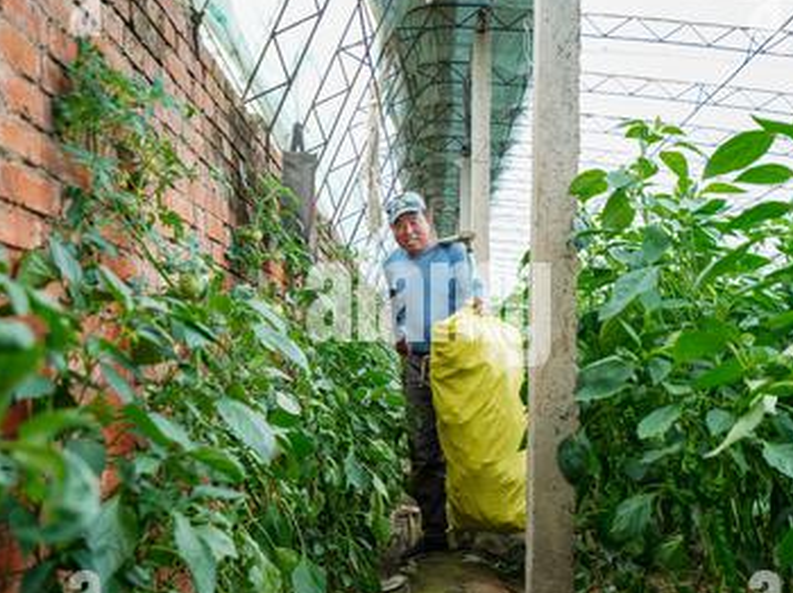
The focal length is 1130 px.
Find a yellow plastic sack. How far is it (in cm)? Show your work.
Pixel: (481, 419)
Endpoints: (470, 306), (490, 530)
Span in the image = √((490 − 470)² + (530 − 306)²) = 225 px
Real span ≈ 97.8 cm
Depth = focal length × real span / span in the image = 1130 × 97.8 / 225 = 491.2 cm
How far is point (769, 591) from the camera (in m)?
3.399
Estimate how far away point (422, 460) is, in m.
5.401
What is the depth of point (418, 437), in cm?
539.4
